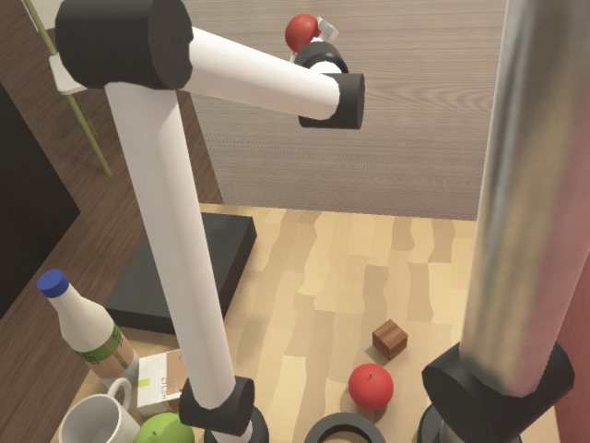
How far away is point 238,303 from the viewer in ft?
2.54

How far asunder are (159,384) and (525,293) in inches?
20.57

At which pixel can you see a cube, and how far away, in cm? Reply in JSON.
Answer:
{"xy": [389, 340], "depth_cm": 65.7}

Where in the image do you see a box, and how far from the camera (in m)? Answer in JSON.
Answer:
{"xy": [160, 382], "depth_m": 0.658}

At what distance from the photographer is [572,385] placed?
42.3 cm

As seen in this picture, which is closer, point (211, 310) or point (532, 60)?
point (532, 60)

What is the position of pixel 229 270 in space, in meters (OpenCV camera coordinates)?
(-0.108, 0.081, 0.759)

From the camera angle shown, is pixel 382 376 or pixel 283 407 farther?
pixel 283 407

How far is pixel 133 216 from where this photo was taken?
6.505ft

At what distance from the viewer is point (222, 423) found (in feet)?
1.64

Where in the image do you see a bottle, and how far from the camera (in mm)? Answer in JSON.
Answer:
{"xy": [90, 331], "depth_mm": 592}

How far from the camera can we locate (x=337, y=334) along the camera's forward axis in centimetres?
71.2

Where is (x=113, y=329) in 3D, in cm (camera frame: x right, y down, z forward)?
(-24.5, 14.7, 62.9)

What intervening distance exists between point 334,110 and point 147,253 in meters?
0.46

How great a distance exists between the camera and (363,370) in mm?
610

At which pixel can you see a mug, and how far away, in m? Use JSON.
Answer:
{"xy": [100, 418], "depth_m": 0.634}

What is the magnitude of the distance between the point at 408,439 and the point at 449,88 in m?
0.61

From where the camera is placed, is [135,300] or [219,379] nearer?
[219,379]

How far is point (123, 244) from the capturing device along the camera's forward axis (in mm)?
1870

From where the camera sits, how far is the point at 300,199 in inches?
45.71

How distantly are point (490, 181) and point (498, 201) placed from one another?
1.3 cm
